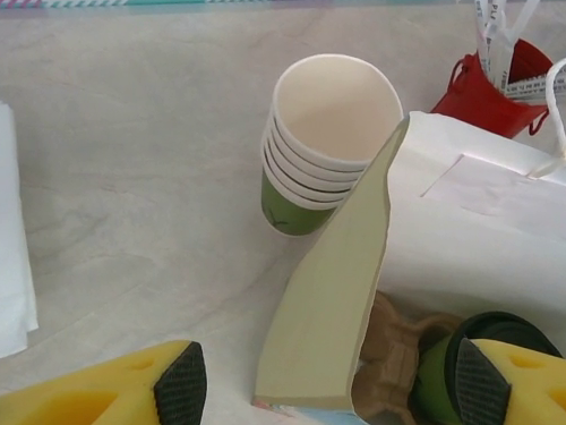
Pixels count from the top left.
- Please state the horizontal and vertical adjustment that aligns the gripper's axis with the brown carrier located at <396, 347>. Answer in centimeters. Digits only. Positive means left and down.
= (-5.7, 19.9)
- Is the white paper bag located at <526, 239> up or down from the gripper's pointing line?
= down
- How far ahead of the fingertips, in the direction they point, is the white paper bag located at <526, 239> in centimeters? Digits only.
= 14.1
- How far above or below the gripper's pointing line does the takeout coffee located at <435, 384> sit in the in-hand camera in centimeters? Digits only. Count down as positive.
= 18.7
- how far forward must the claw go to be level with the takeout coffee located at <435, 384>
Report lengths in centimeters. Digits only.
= 15.6
